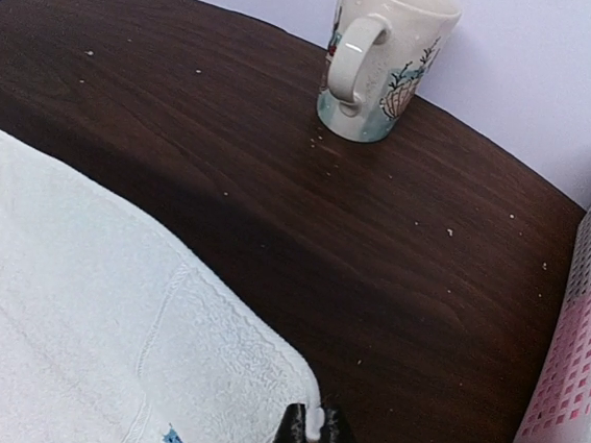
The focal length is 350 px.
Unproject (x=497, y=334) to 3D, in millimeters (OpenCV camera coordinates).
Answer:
(155, 86, 232)

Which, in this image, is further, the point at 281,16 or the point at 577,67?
the point at 281,16

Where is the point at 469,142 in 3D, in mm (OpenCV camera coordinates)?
(187, -86, 343)

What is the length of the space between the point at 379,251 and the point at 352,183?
0.202 feet

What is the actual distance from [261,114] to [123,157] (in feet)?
0.409

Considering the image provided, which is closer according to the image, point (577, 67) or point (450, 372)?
point (450, 372)

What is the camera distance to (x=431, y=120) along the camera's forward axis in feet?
1.140

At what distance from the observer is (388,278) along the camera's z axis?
0.241 m

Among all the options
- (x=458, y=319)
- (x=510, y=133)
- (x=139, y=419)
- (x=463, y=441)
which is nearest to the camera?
(x=139, y=419)

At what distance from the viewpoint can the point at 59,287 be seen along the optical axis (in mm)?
154

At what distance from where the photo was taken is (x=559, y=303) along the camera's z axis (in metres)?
0.256

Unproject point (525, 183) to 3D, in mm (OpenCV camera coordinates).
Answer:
(251, -42, 329)

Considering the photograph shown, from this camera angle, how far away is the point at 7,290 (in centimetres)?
15.2

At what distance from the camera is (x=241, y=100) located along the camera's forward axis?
0.310 m

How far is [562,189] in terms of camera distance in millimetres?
336

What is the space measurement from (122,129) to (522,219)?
0.380m

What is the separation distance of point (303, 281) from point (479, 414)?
0.517 feet

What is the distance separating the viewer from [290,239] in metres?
0.245

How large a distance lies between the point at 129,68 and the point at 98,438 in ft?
1.076

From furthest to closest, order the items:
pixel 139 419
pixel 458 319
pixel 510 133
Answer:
pixel 510 133
pixel 458 319
pixel 139 419

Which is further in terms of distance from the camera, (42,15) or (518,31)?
(42,15)

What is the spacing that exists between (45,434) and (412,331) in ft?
0.762

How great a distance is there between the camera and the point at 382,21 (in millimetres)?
195
